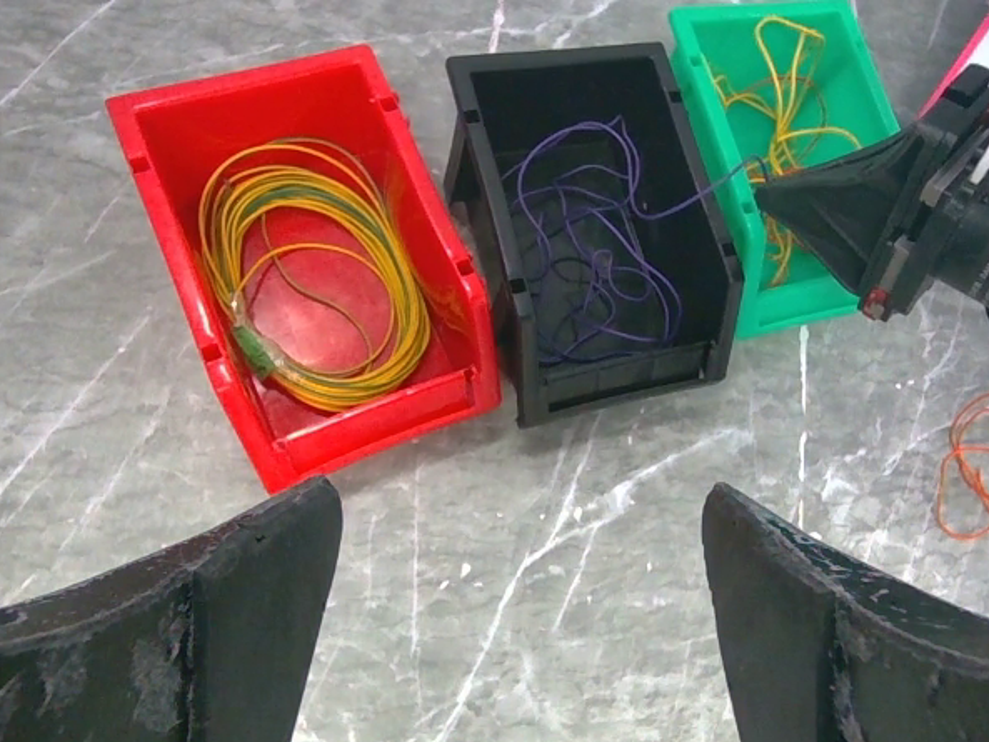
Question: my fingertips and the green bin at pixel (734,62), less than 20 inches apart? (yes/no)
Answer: yes

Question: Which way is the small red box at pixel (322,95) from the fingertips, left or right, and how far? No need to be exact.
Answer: Should be 11 centimeters left.

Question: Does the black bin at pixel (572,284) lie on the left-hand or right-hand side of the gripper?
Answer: right

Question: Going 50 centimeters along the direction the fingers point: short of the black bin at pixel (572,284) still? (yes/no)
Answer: no

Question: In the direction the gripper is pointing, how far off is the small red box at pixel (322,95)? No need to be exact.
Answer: About 25 centimeters, forward only.

